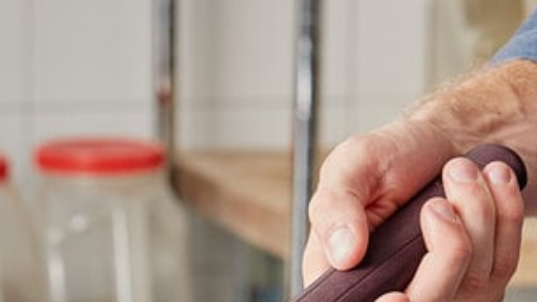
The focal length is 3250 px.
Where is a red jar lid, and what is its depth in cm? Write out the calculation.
Position in the image: (100, 157)
Opposite edges: (35, 157), (165, 155)
Size in the image = sqrt((165 - 35)**2 + (157 - 155)**2) = 130 px
Actual size ~ 9.2 cm
Depth = focal length * actual size / size in the image = 3250 * 9.2 / 130 = 230.0 cm
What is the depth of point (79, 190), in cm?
232.7
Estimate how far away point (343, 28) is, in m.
2.56
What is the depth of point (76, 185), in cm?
232.9
